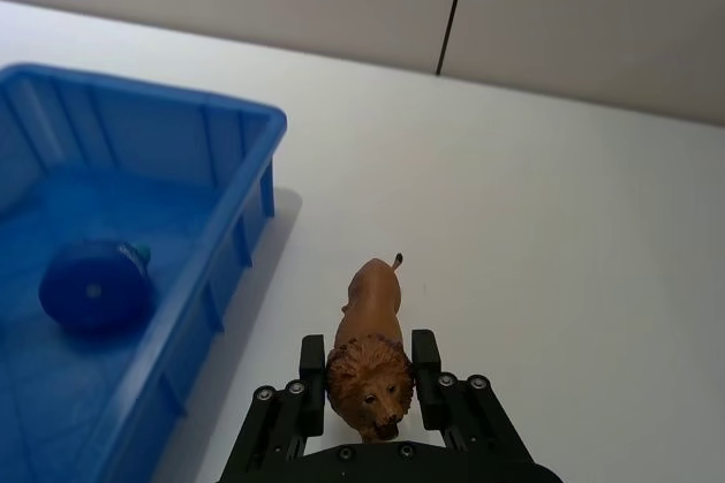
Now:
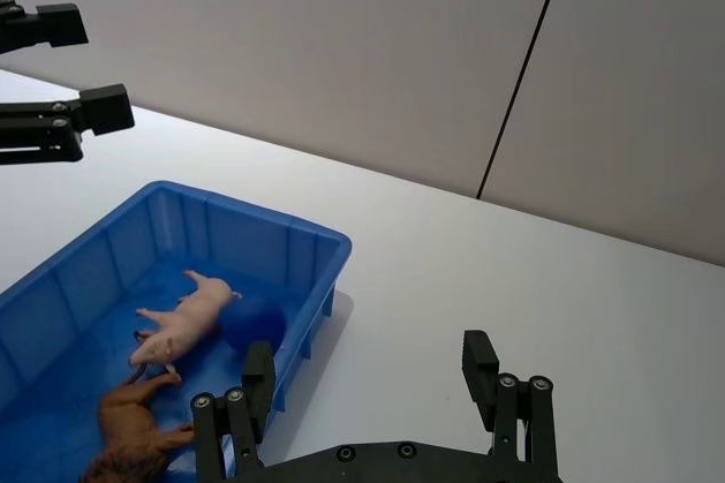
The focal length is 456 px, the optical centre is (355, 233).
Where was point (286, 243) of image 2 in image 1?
[204, 129]
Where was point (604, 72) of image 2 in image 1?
out of view
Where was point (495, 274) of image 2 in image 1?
[466, 154]
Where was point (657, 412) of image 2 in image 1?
[661, 280]
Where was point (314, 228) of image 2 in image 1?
[235, 104]
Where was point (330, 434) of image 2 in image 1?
[284, 351]
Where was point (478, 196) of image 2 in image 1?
[438, 72]
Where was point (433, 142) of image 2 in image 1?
[381, 9]
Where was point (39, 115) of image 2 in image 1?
out of view
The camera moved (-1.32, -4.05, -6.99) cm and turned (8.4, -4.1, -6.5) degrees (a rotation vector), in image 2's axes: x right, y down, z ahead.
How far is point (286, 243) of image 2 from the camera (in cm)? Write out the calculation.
Match in image 1: (204, 129)
Lens distortion: small
With the camera's turn undone = (204, 129) rotated by (-8.4, 4.1, 6.5) degrees = (251, 185)
Parallax in y = 185 - 243 = -58 px
Pixels from centre = 185 - 233 = -48 px
Depth = (focal length · move down - pixels from centre · move ahead) / parallax = (456 · (-4.05) - (-48) · (-6.99)) / (-58) = (-1846.8 - 335.52) / (-58) = -2182.32 / (-58) = 37.6 cm
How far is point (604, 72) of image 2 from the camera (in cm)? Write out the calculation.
Match in image 1: out of view, so can't triangulate
Estimated depth ≈ 44.5 cm
